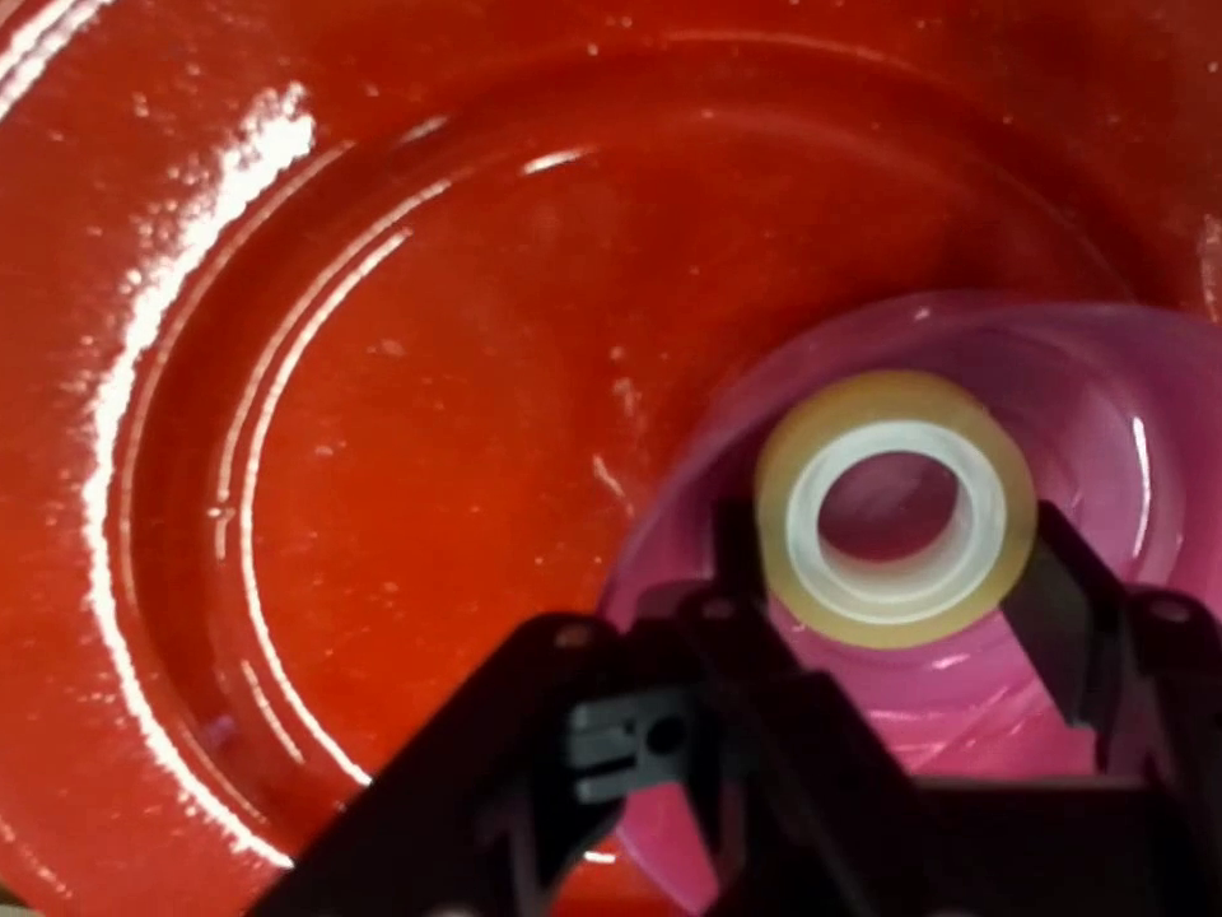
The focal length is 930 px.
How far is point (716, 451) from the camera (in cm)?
15.5
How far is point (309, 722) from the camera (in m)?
0.179
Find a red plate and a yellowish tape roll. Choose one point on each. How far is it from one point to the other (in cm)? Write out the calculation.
Red plate: at (358, 259), depth ≈ 14.2 cm
Yellowish tape roll: at (878, 603), depth ≈ 15.9 cm
Difference in the image plane ≈ 9.8 cm
Depth difference = 15.9 − 14.2 = 1.7 cm
Straight-line distance = √(difference in the image plane² + depth difference²) = √(9.8² + 1.7²) = 9.9 cm
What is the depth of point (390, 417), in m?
0.154
